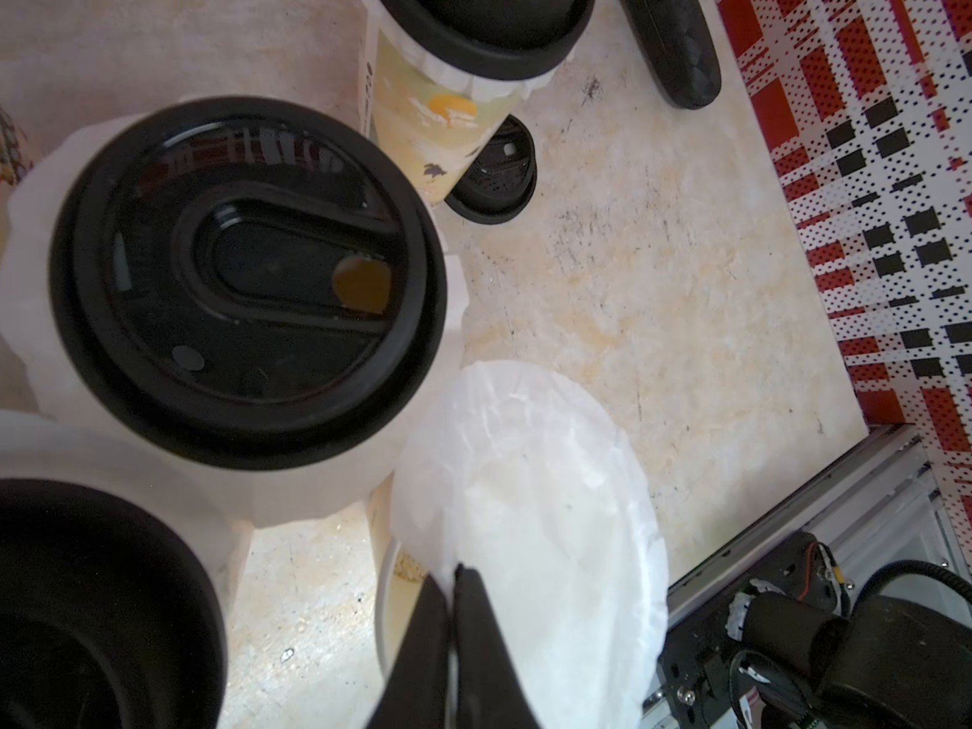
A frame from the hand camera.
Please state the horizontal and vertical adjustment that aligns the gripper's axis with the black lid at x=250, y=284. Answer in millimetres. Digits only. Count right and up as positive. -44, 61
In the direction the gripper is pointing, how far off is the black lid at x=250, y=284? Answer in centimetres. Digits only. 2.6
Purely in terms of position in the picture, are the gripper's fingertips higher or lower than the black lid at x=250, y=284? lower
